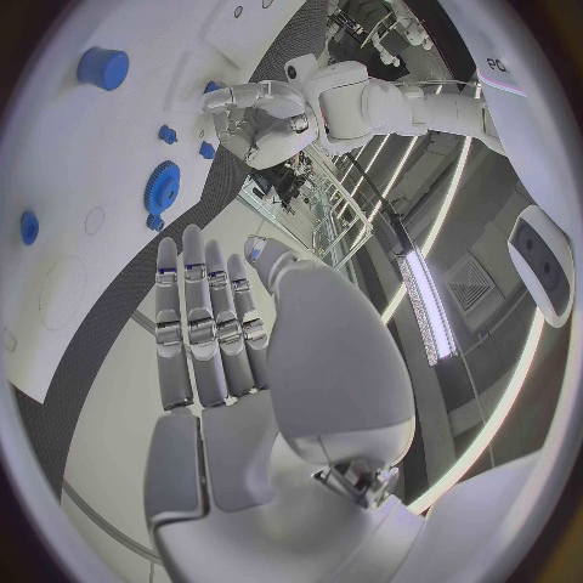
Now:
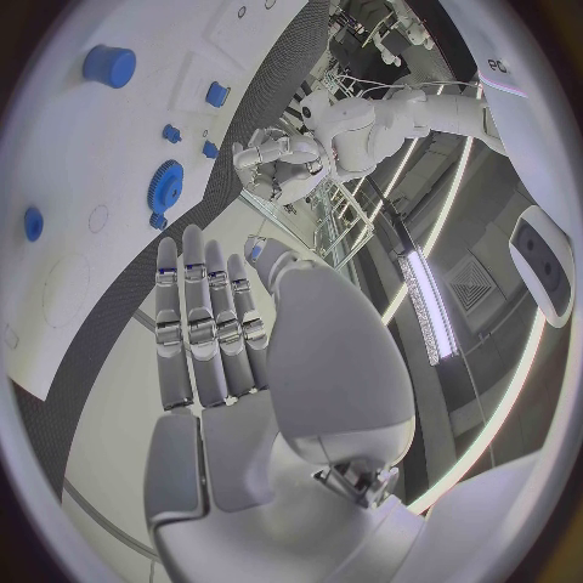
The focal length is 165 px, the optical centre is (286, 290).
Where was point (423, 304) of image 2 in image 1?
[422, 304]
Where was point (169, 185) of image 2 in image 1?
[165, 186]
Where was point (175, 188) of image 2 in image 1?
[172, 189]
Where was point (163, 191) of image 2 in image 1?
[159, 192]
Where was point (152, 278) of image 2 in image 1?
[150, 279]
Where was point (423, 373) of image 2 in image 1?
[422, 373]
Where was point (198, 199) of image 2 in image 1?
[195, 200]
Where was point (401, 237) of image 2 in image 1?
[400, 237]
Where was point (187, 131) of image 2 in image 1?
[183, 132]
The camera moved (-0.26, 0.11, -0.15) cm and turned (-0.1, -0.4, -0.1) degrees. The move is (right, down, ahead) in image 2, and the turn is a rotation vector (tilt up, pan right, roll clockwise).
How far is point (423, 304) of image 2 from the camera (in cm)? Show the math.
In image 1: (422, 304)
Lens distortion: too large to triangulate
Estimated depth: about 50.4 cm
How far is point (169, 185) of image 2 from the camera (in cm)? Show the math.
In image 1: (165, 186)
Lens distortion: too large to triangulate
Estimated depth: about 16.0 cm
